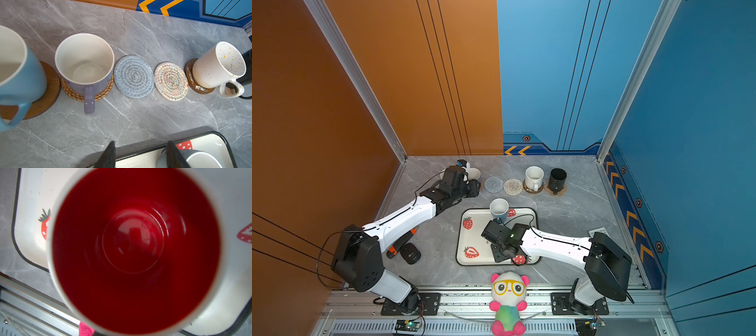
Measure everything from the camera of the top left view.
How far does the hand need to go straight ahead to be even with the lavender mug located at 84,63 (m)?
About 0.194m.
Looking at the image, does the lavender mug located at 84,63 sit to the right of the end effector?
No.
